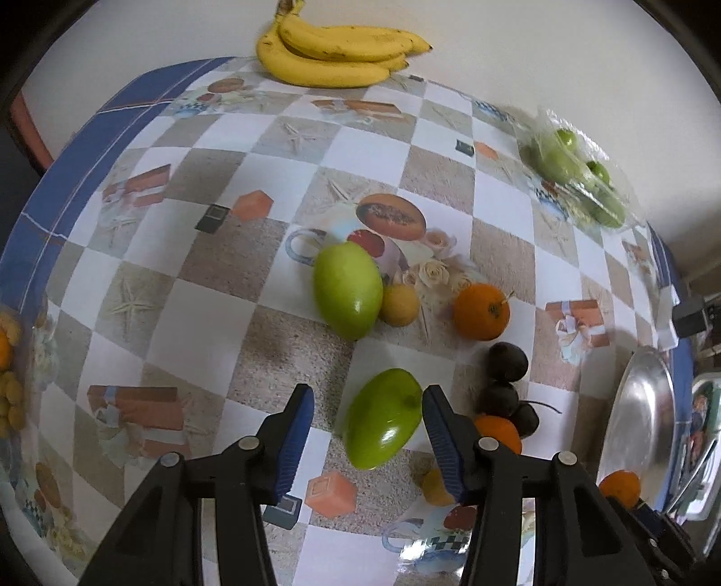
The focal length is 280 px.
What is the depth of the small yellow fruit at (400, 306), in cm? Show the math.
Actual span ≈ 2.5 cm
Opposite edges: (396, 326), (405, 284)
Span in pixels = √((405 - 396)² + (326 - 284)²) = 43 px
Depth = focal length × actual span / span in pixels = 280 × 2.5 / 43 = 16.3 cm
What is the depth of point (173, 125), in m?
0.196
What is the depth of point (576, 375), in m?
0.185
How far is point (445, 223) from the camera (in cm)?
20.1
